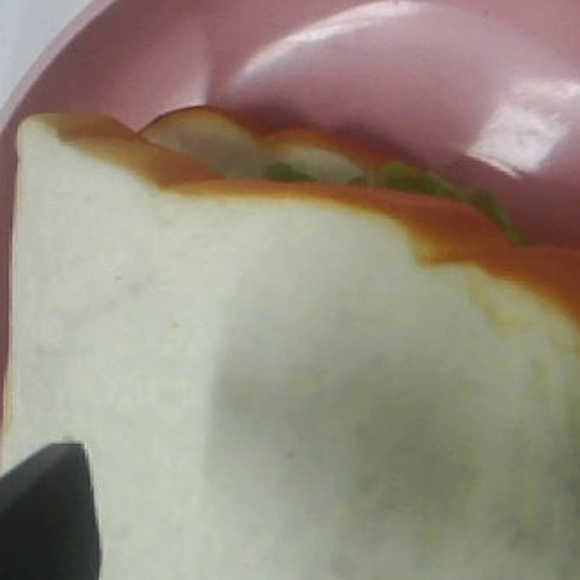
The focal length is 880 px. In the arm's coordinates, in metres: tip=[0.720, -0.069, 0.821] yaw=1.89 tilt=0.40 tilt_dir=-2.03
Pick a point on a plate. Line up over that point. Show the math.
Plate: at (476, 36)
Going straight down, the gripper lands at: (484, 369)
Gap right in the picture ≈ 0.000 m
Gap up in the picture ≈ 0.072 m
Picture right, in the arm's axes = (cos(yaw), sin(yaw)) = (cos(1.89), sin(1.89)) = (-0.314, 0.949)
Picture up, in the arm's axes = (-sin(yaw), cos(yaw)) = (-0.949, -0.314)
Move = gap right × picture right + gap up × picture up = 0.000 × (-0.314, 0.949) + 0.072 × (-0.949, -0.314) = (-0.068, -0.023) m
Target = tip + move = (0.720, -0.069) + (-0.068, -0.023) = (0.652, -0.092) m
Distance to move = √((-0.068)² + (-0.023)²) = 0.072 m
Already lined up (within 0.02 m)? 0.072 ≥ 0.02, so no
